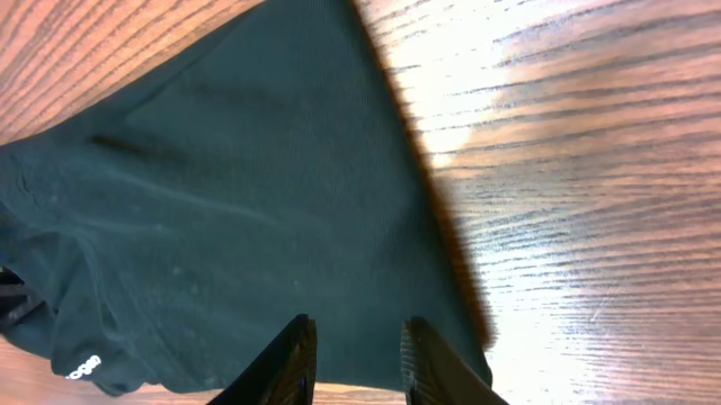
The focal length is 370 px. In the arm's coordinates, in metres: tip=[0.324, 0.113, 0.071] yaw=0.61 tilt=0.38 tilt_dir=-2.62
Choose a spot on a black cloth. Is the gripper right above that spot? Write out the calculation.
Black cloth: pixel (225, 225)
Going straight down, the gripper lands at: (422, 218)
Gap right in the image ≈ -0.111 m
Gap up in the image ≈ -0.025 m
Image right, in the arm's axes = (cos(yaw), sin(yaw)) = (cos(0.61), sin(0.61)) = (0.820, 0.573)
Image up, in the arm's axes = (-sin(yaw), cos(yaw)) = (-0.573, 0.820)
Move = gap right × image right + gap up × image up = -0.111 × (0.820, 0.573) + (-0.025) × (-0.573, 0.820) = (-0.077, -0.084) m
New position = tip + move = (0.324, 0.113) + (-0.077, -0.084) = (0.247, 0.029) m
Distance to move = √((-0.077)² + (-0.084)²) = 0.114 m
Lined up (within 0.02 m)? 0.114 ≥ 0.02, so no
